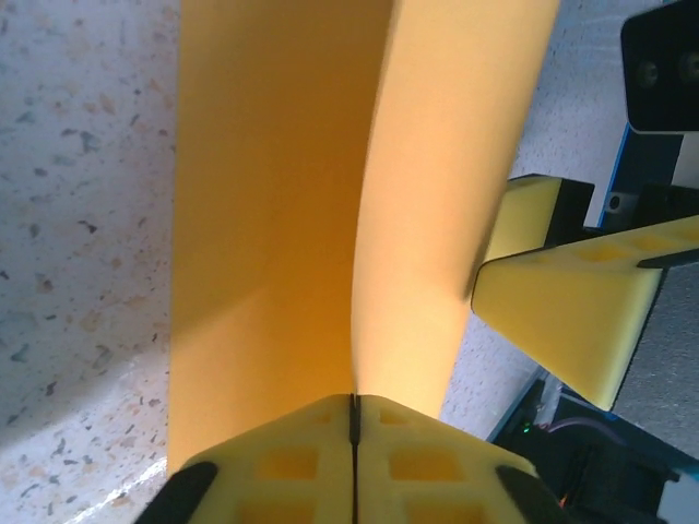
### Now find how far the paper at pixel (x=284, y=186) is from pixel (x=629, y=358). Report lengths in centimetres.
8.7 centimetres

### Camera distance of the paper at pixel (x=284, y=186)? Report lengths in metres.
0.098 metres

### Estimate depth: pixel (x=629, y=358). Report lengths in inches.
3.7 inches

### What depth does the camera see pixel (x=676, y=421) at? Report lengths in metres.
0.099 metres

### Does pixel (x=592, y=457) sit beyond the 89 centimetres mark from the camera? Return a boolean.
False

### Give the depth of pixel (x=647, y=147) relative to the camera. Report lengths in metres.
0.564 metres

